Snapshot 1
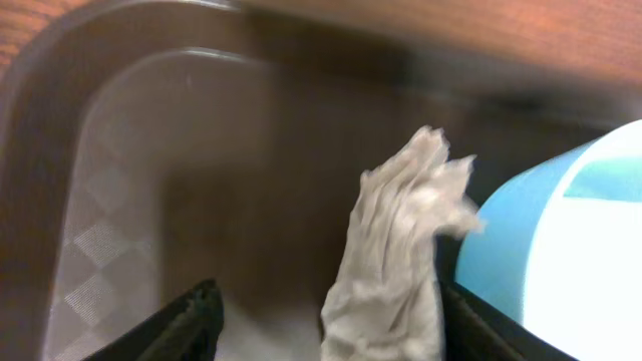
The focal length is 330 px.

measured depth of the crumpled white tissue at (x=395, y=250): 78 mm
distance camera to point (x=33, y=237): 99 mm
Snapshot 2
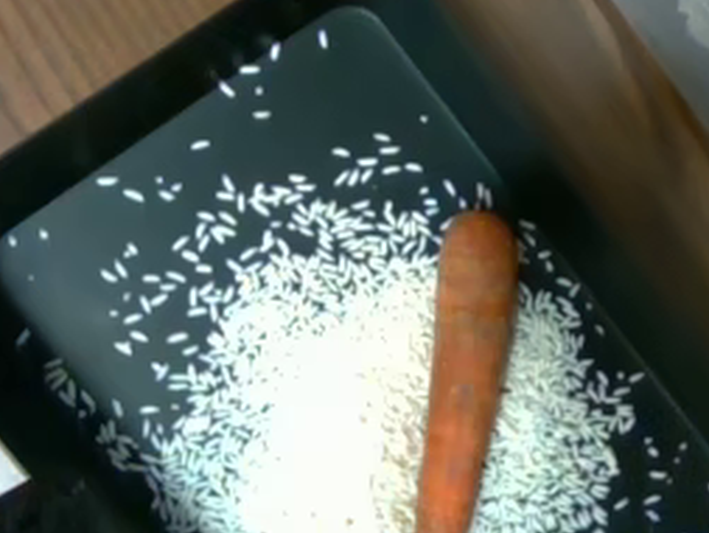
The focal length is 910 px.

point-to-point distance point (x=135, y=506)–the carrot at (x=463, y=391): 115 mm
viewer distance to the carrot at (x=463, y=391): 312 mm
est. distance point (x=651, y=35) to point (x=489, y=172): 84 mm
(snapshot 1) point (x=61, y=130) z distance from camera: 103 mm
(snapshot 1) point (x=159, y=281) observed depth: 107 mm
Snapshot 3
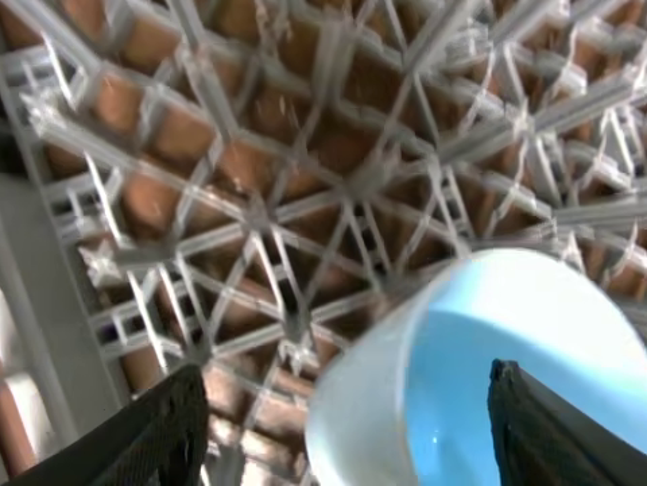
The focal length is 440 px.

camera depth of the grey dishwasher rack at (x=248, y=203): 232 mm
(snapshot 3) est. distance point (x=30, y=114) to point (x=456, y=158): 222 mm
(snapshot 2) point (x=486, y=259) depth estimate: 309 mm
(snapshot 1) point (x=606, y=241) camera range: 146 mm
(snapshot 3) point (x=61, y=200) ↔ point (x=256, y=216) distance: 96 mm
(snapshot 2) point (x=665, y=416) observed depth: 337 mm
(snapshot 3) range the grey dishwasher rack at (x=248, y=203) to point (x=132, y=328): 86 mm
